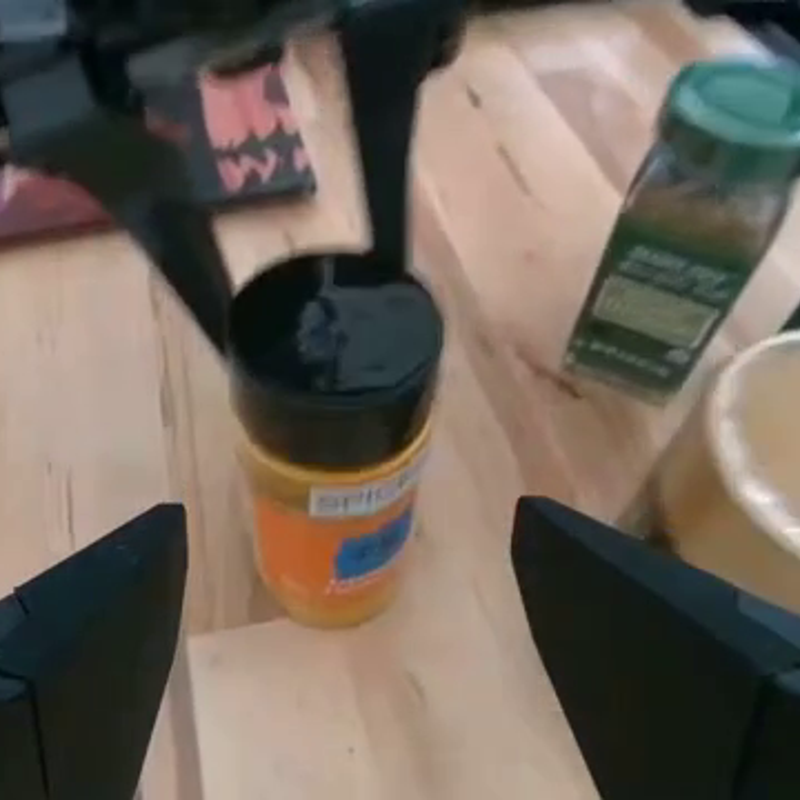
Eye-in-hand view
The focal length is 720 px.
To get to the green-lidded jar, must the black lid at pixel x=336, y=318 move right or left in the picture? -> right
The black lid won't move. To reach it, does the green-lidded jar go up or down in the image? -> down
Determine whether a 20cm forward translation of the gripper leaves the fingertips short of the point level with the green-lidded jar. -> no
